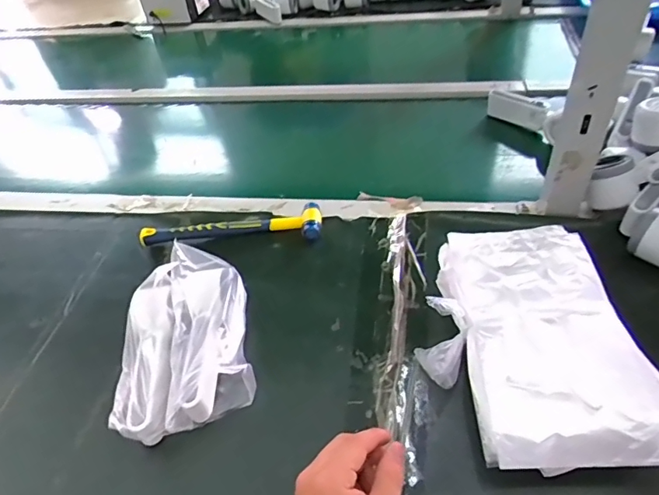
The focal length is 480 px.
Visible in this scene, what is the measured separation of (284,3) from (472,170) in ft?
2.044

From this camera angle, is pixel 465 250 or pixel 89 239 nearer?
pixel 465 250

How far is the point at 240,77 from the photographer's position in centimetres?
159.8

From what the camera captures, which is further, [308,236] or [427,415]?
[308,236]

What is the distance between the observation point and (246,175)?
199.4 cm

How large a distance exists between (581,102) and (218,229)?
17.87 inches

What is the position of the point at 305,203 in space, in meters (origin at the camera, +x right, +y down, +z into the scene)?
(-0.033, -0.062, 0.680)

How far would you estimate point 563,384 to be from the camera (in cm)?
40.7

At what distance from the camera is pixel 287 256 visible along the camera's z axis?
62.4cm

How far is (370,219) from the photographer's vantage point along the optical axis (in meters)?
0.659

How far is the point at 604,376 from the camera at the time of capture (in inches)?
16.22

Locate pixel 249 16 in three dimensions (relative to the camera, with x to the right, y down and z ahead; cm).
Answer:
(-20.7, -59.2, 124.0)

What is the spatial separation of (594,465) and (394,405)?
0.561ft

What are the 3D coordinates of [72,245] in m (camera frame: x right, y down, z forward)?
(-0.361, -0.003, 0.677)

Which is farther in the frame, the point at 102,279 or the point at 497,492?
the point at 102,279

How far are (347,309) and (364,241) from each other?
0.110 meters

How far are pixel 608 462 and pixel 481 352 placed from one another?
0.125 m

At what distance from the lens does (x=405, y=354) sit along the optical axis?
0.504 m

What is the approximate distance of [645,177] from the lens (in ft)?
1.891

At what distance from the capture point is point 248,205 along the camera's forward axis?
691 mm

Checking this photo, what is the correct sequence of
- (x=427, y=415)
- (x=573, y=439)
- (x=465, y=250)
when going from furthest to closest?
(x=465, y=250)
(x=427, y=415)
(x=573, y=439)

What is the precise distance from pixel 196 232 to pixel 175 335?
7.63 inches

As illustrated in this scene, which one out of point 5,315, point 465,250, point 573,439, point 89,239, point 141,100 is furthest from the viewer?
point 141,100
